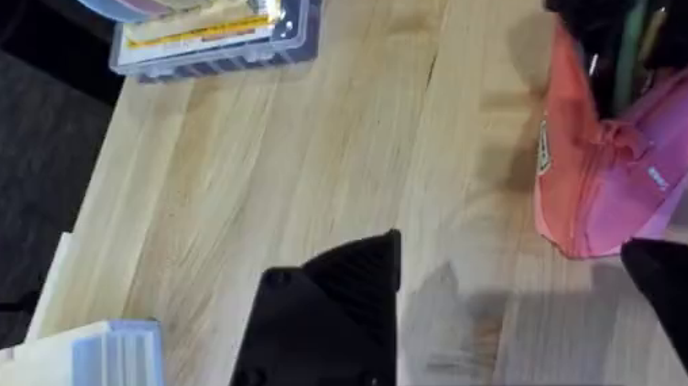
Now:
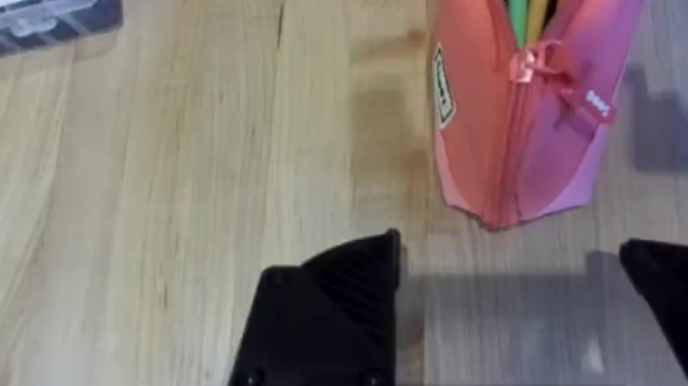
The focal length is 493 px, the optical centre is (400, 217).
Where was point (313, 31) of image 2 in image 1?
[455, 80]
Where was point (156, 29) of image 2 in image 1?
[340, 64]
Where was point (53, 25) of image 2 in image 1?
[271, 56]
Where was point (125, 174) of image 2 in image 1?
[303, 169]
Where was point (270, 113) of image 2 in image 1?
[412, 139]
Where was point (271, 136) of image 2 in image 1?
[411, 157]
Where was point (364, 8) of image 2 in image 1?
[499, 66]
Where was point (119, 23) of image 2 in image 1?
[315, 57]
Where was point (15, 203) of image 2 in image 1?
[228, 178]
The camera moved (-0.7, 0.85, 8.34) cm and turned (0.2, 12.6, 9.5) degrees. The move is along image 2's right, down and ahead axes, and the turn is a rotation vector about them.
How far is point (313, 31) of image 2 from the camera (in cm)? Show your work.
Match in image 1: (455, 80)
Lens distortion: small
Corrected for the turn = (455, 80) rotated by (-0.2, -12.6, -9.5) degrees = (323, 83)
Shift in y = 83 − 31 = 52 px
Pixels from centre = 83 − 217 = -134 px
Depth = (focal length × move down − pixels from centre × move ahead) / shift = (493 × 0.85 − (-134) × 8.34) / 52 = (419.05 − (-1117.56)) / 52 = 1536.61 / 52 = 29.6 cm
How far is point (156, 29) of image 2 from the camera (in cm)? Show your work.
Match in image 1: (340, 64)
Lens distortion: small
Corrected for the turn = (340, 64) rotated by (-0.2, -12.6, -9.5) degrees = (199, 79)
Shift in y = 79 − 29 = 50 px
Pixels from centre = 79 − 217 = -138 px
Depth = (focal length × move down − pixels from centre × move ahead) / shift = (493 × 0.85 − (-138) × 8.34) / 50 = (419.05 − (-1150.92)) / 50 = 1569.97 / 50 = 31.4 cm
